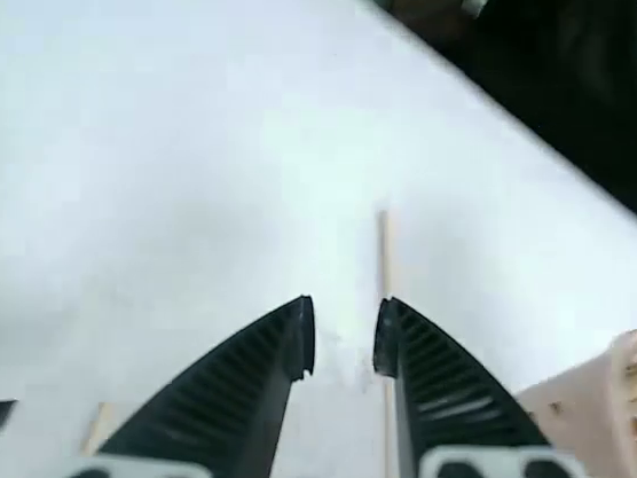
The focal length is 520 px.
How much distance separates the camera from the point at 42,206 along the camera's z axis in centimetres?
30.3

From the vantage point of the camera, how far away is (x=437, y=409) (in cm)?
9.0

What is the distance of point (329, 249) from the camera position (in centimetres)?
31.9

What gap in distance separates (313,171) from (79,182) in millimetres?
141

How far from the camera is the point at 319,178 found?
344 millimetres

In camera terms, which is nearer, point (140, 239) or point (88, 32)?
point (140, 239)

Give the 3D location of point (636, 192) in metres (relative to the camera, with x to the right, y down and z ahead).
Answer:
(0.401, -0.059, 0.633)

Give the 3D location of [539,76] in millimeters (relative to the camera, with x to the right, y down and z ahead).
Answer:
(275, -203, 633)

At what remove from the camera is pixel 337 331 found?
29.3 cm

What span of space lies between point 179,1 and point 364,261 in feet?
0.836

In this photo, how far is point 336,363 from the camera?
0.284 m

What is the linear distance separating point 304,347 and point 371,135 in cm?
26.2

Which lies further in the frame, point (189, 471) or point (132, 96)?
point (132, 96)

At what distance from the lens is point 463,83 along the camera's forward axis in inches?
16.21

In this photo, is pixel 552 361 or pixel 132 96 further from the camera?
pixel 132 96

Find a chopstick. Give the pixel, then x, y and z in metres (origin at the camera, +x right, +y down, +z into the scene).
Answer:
[385,249], at (0.042, 0.007, 0.325)

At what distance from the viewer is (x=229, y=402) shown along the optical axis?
0.311 feet

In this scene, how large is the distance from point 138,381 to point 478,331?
191mm
